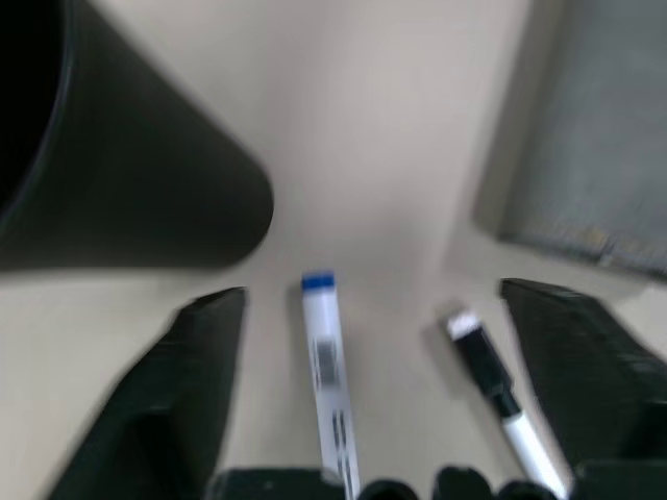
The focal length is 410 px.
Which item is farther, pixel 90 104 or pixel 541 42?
pixel 541 42

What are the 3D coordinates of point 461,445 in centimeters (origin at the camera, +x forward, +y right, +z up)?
(16.0, 5.0, -7.6)

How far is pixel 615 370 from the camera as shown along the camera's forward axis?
0.064 meters

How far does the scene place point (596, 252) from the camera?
0.441 feet

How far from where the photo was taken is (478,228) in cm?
16.2

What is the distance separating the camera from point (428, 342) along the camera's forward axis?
0.166 meters

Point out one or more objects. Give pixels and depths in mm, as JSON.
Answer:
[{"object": "blue marker", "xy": [331, 386], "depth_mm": 161}]

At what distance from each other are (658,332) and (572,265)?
38 mm

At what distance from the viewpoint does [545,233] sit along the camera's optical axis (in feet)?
0.454

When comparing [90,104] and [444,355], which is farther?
[444,355]

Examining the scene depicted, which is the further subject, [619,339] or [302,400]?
[302,400]

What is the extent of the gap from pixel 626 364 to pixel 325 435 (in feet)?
0.395

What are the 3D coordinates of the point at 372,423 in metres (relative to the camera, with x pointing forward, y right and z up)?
(0.168, 0.016, -0.071)

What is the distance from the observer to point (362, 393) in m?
0.170

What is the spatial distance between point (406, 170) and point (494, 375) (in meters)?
0.088

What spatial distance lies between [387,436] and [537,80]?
0.154m

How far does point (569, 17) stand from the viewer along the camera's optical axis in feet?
0.474

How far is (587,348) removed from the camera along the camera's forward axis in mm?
71
